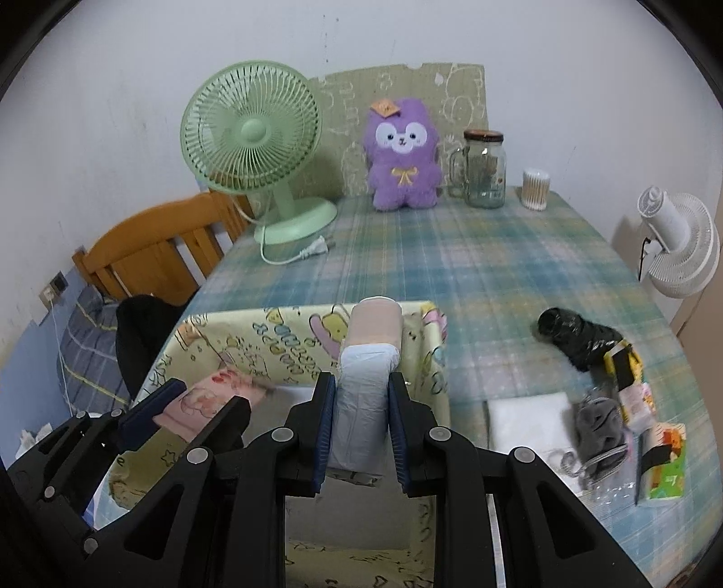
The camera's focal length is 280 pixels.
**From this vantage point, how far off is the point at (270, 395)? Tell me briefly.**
Roughly 23.5 cm from the viewpoint.

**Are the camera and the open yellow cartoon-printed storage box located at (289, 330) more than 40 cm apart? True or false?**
false

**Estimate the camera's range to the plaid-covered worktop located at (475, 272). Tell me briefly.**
Close to 32.6 cm.

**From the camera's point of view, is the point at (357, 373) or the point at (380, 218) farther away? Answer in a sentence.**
The point at (380, 218) is further away.

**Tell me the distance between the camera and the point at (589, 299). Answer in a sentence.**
The point at (589, 299) sits about 25.4 cm away.

